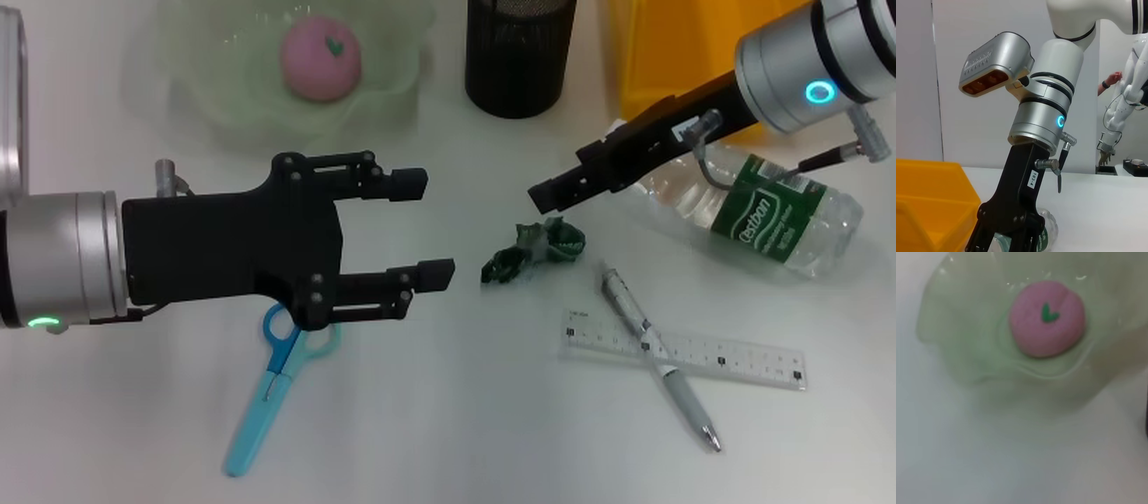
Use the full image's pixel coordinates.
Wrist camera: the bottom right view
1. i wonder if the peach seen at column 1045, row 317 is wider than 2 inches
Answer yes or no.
yes
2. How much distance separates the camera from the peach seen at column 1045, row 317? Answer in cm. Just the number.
32.8
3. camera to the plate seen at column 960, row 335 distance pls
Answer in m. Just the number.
0.375
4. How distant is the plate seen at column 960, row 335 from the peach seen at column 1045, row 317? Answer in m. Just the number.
0.088
